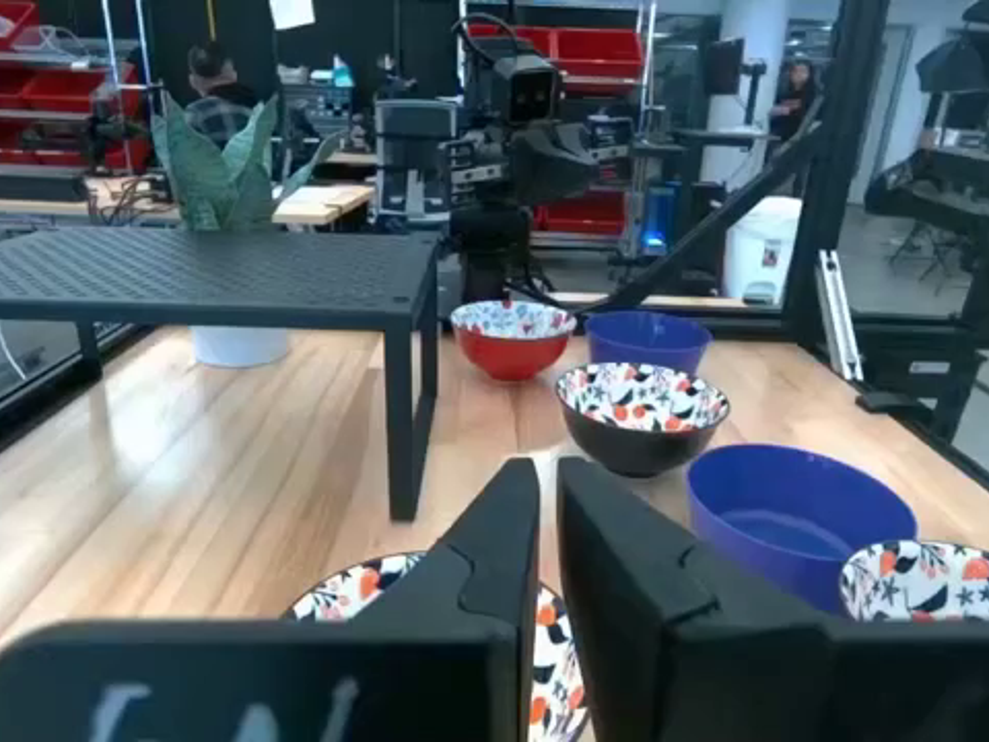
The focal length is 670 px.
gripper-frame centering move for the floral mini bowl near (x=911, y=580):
18.8 cm right / 14.0 cm down
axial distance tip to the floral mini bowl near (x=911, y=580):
16.4 cm
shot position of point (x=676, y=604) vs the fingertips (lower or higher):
lower
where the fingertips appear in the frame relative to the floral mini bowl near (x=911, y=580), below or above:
above
